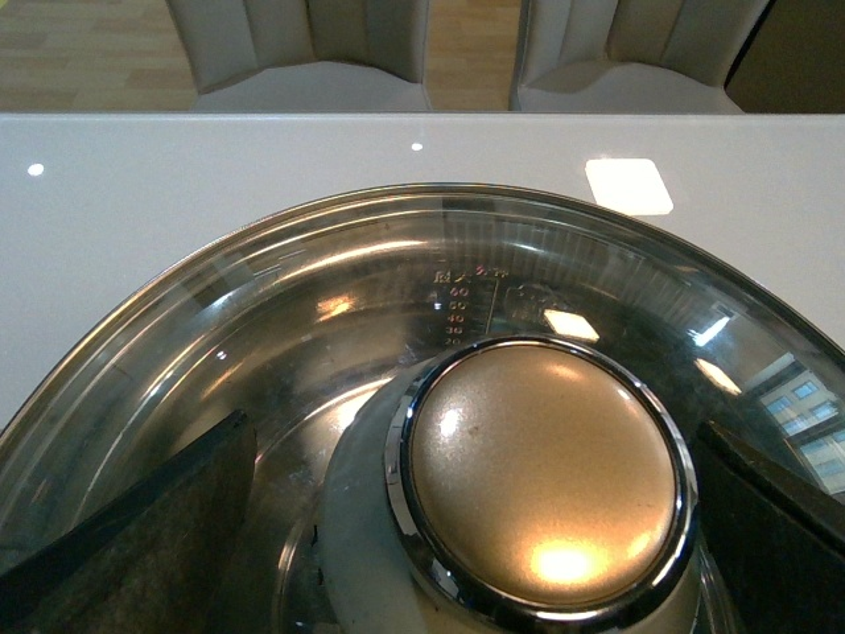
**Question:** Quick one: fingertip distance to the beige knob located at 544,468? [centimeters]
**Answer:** 2.9 cm

